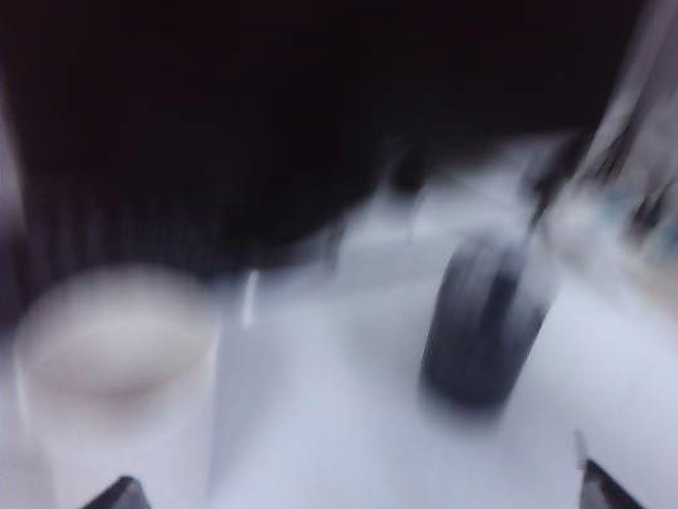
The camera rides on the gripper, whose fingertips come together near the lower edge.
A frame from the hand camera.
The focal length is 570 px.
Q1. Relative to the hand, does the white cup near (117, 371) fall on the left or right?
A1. left

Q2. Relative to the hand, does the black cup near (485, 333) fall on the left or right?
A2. right

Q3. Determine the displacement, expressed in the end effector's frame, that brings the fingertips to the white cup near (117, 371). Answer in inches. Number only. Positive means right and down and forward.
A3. -6.1, 5.1, 7.1

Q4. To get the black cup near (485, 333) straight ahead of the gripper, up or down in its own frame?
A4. down

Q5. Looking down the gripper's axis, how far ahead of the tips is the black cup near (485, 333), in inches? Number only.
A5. 9.0

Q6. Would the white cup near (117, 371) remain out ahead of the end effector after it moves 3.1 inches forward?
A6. Yes.

